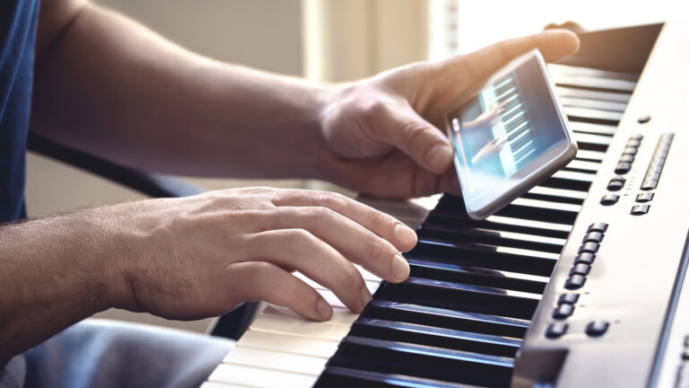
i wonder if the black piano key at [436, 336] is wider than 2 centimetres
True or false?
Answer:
False.
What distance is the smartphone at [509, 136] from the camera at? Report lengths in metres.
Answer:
0.688 metres.
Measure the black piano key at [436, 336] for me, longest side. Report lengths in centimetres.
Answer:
8.3 centimetres.
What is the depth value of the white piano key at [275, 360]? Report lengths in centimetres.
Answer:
54.5 centimetres.
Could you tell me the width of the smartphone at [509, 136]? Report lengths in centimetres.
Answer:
7.9 centimetres.
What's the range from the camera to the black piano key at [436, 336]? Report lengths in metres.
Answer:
0.557 metres.
